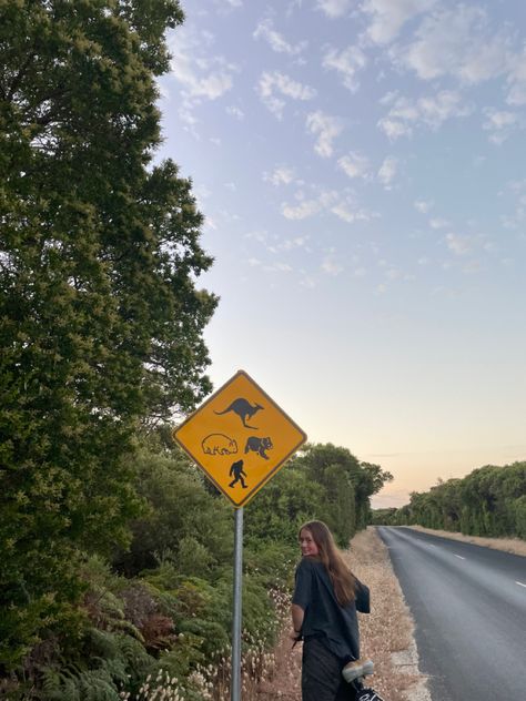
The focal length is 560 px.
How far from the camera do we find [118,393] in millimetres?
6918

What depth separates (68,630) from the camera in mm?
5547

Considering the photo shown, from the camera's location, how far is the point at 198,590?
8.61 metres

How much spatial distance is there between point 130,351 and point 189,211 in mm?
3034

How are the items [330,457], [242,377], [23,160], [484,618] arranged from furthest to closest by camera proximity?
[330,457] > [484,618] > [23,160] > [242,377]

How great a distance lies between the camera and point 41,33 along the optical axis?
6.98 metres

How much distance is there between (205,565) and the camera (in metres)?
10.3

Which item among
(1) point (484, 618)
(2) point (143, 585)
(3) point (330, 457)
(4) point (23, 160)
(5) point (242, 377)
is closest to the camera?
(5) point (242, 377)

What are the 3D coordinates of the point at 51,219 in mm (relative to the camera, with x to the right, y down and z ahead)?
(-2660, -1654, 6984)

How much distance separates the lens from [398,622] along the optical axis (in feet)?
36.9

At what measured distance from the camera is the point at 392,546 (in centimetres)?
3962

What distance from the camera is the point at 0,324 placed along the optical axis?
215 inches

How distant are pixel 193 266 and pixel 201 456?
6.15 meters

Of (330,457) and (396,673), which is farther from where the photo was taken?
(330,457)

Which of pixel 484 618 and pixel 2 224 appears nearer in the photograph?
pixel 2 224

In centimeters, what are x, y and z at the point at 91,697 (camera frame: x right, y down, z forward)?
(-152, 306, 491)

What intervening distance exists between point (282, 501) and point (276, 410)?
13.7m

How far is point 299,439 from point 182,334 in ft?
20.5

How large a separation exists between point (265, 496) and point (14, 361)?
14.0 m

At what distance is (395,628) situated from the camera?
10.7 meters

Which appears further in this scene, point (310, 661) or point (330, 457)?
point (330, 457)

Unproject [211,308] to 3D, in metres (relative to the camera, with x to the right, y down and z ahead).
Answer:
(-1.10, -0.89, 11.81)

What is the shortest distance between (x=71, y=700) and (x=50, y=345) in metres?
3.32
